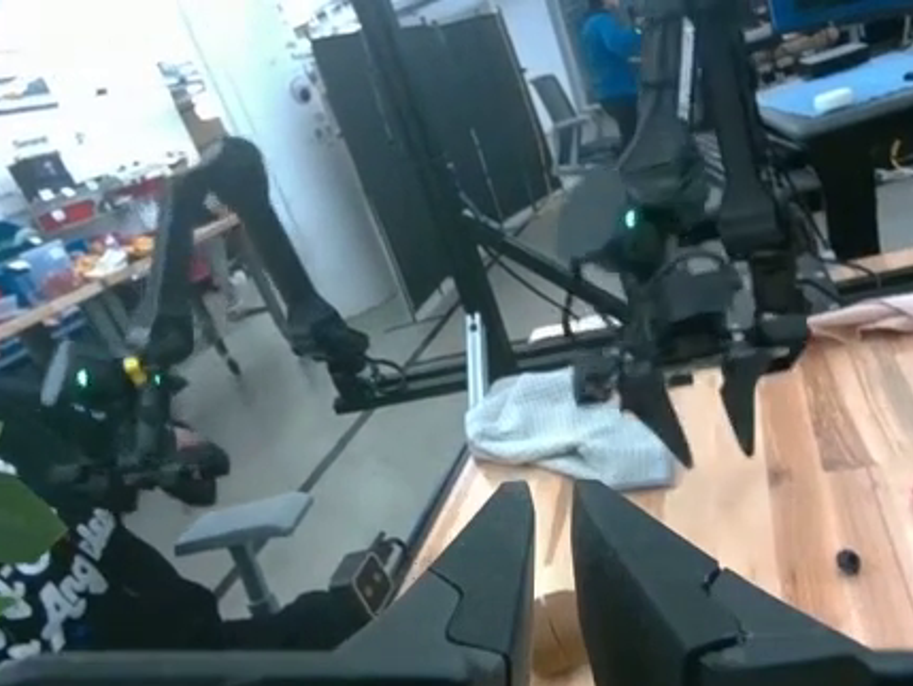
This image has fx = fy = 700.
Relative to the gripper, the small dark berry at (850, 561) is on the right.
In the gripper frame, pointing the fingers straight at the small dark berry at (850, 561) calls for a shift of 239 millimeters right and 221 millimeters down.
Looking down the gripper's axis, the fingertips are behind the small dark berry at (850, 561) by 306 millimeters.
